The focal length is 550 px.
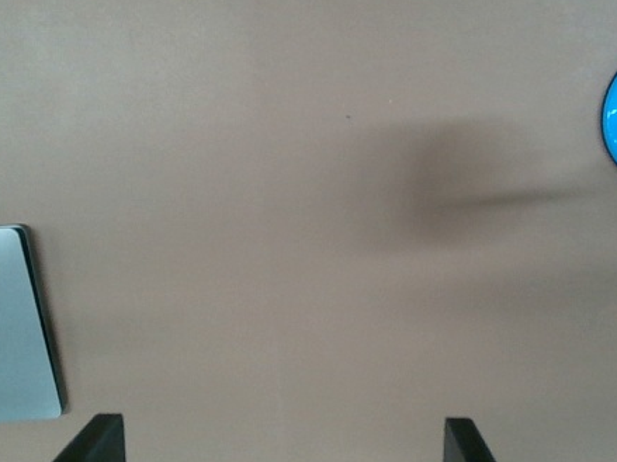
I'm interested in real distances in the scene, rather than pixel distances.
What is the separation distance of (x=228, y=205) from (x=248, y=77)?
125mm

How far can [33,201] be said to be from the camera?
547 millimetres

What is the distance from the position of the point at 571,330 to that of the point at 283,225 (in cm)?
32.0

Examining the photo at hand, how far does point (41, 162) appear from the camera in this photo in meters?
0.539

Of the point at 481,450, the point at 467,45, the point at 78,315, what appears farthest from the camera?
the point at 78,315

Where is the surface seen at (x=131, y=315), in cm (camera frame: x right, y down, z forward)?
(-18.3, 8.7, 56.9)

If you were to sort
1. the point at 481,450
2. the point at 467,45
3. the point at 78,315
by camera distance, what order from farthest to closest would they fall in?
the point at 78,315 > the point at 467,45 > the point at 481,450

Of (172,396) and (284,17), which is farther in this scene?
(172,396)

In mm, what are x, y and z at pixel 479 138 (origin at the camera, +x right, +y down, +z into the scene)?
(166, -90, 521)

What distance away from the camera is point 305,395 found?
582 millimetres

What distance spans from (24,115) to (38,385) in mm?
280

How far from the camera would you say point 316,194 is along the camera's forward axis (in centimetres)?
53.7

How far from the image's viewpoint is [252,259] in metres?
0.552

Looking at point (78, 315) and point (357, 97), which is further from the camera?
point (78, 315)

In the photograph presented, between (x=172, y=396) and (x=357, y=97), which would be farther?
(x=172, y=396)

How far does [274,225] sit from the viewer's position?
0.544 metres

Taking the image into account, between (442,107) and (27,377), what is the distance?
0.508 meters

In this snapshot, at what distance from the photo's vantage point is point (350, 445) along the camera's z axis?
1.945 feet

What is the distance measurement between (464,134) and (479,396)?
27.9 cm

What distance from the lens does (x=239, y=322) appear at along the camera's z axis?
1.859ft

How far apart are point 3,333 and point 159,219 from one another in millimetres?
205

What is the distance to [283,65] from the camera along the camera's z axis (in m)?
0.512

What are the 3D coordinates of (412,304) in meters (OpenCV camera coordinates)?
(0.107, 0.075, 0.557)
